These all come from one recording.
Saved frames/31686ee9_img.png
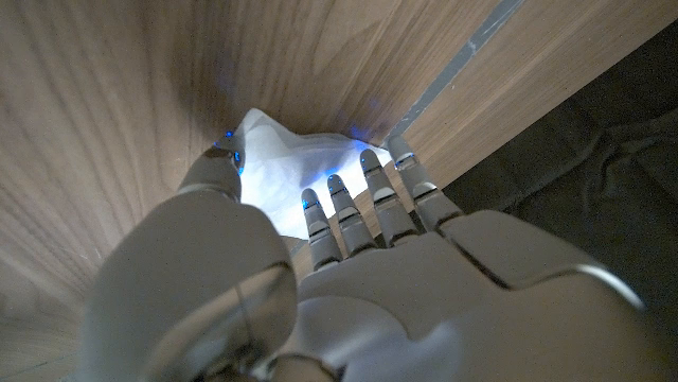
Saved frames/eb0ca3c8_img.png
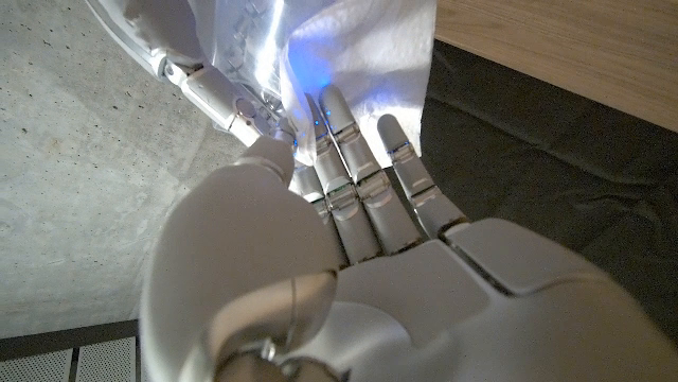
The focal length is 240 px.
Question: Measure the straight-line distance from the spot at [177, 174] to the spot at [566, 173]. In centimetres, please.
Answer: 94.6

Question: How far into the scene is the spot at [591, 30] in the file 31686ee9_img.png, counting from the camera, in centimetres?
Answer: 18.3

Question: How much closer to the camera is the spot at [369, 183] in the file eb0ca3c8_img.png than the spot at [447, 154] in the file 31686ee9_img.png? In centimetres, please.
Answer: 16.6

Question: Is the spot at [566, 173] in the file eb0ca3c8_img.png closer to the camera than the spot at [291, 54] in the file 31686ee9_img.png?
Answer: No

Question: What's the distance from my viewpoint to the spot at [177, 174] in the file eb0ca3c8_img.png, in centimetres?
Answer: 77.4

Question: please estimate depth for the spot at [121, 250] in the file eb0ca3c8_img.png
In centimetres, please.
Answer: 84.3

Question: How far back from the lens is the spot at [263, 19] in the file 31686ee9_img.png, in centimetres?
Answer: 9.3

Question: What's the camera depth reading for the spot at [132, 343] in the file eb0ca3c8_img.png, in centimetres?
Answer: 100.8

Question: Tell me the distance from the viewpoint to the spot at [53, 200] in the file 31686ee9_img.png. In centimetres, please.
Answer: 12.4

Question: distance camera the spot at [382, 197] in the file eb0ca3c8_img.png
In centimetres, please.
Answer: 10.9

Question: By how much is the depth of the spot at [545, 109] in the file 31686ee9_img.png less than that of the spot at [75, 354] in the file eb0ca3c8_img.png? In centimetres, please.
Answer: 62.3

